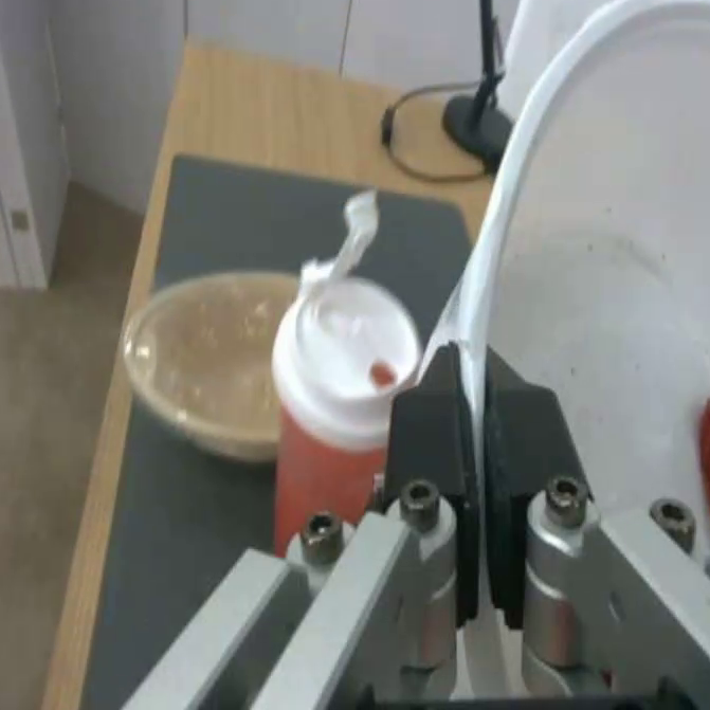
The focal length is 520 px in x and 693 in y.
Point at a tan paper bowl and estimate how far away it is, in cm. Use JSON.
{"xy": [199, 341], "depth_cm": 45.4}
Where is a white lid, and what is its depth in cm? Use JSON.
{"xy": [344, 327], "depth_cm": 30.1}
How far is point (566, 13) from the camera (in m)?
1.033
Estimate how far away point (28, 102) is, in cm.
122.2
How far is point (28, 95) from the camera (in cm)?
122.0
